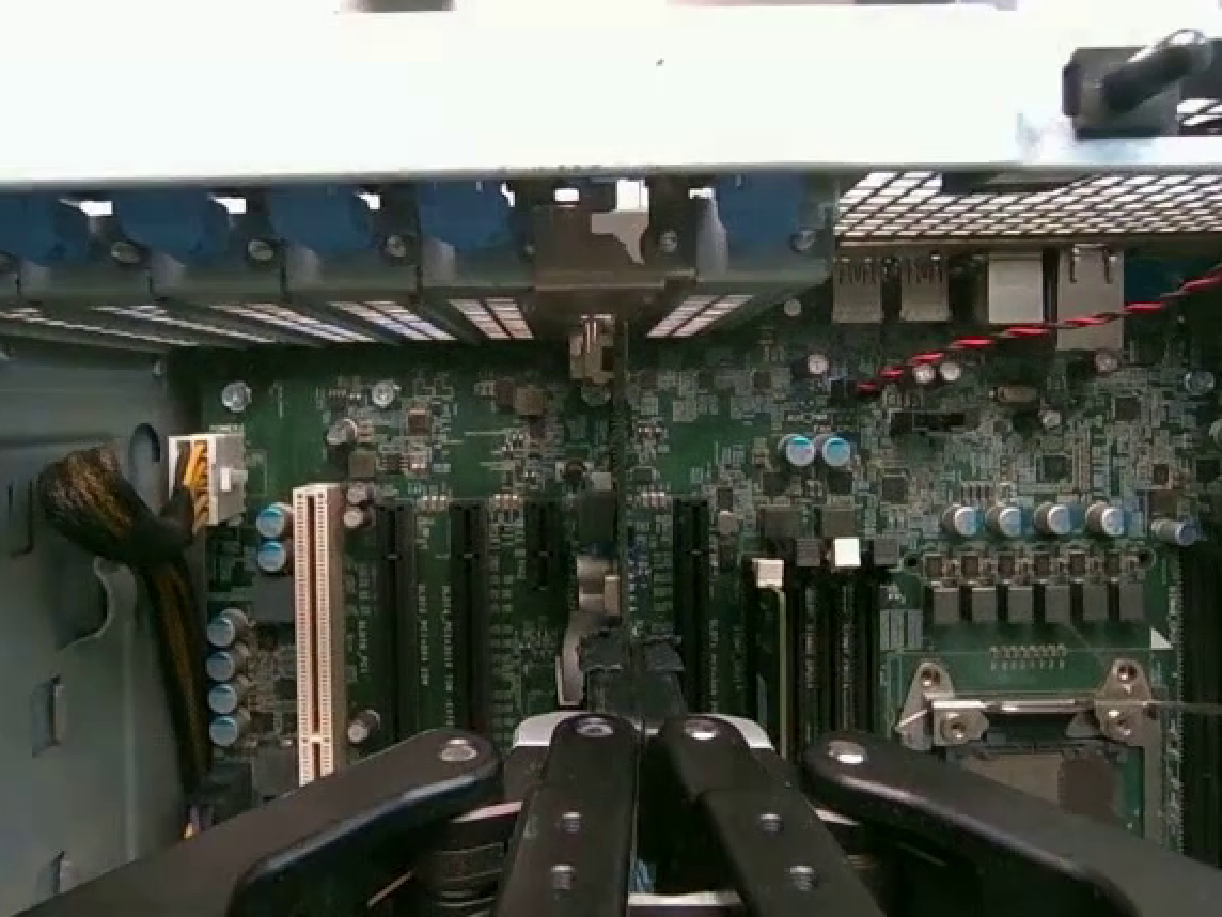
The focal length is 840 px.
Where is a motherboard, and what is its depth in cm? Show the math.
Pixel: (936, 558)
Edges: (209, 576), (1183, 571)
Size in pixels = √((1183 - 209)² + (576 - 571)²) = 974 px
True size ≈ 27.5 cm
Depth = focal length × true size / size in pixels = 840 × 27.5 / 974 = 23.7 cm
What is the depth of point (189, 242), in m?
0.117
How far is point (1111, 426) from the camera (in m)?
0.236
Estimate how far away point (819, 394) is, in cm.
23.5
